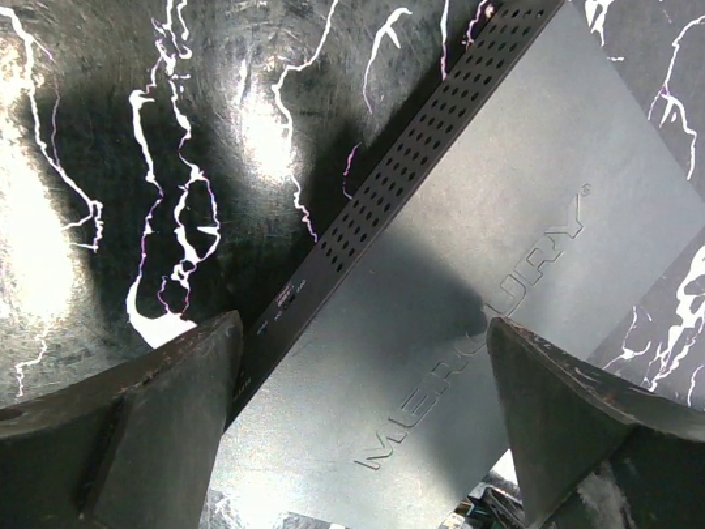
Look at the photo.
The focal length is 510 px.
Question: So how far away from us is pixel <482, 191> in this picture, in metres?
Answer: 0.131 m

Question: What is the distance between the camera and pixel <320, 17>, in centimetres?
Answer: 12.5 cm

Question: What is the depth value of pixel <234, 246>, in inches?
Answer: 5.6 in

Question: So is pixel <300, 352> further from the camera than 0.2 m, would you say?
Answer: No

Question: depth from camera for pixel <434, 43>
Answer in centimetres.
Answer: 13.7 cm

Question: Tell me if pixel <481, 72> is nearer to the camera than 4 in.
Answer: No

